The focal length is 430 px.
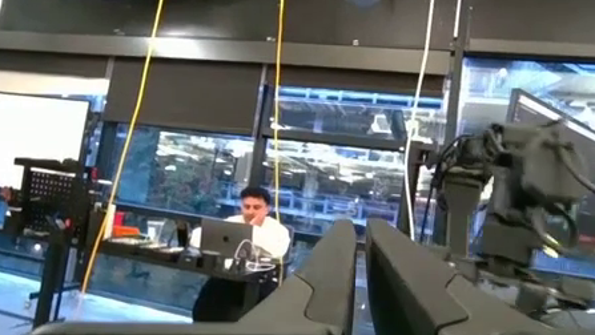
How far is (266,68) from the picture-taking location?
133.49 inches

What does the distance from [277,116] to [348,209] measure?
0.909 meters

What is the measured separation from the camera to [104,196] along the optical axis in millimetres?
2317

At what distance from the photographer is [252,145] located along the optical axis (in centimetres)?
341.8

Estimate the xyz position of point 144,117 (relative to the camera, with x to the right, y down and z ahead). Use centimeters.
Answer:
(-127.2, -41.8, 363.9)

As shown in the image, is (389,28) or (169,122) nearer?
(389,28)

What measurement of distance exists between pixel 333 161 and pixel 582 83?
179.7 cm

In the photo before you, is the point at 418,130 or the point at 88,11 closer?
the point at 418,130

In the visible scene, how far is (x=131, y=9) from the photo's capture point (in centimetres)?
372.6

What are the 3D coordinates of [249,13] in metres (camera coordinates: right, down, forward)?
(-0.379, -1.227, 3.434)

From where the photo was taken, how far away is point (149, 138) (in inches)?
144.29

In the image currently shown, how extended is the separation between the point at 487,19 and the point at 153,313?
11.143 ft

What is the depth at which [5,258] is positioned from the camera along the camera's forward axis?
386.5cm

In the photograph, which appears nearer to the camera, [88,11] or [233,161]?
[233,161]

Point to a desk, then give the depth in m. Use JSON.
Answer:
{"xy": [188, 259], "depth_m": 2.173}

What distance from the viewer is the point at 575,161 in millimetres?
436

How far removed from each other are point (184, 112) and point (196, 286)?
4.636 feet

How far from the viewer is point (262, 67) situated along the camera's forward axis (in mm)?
3395
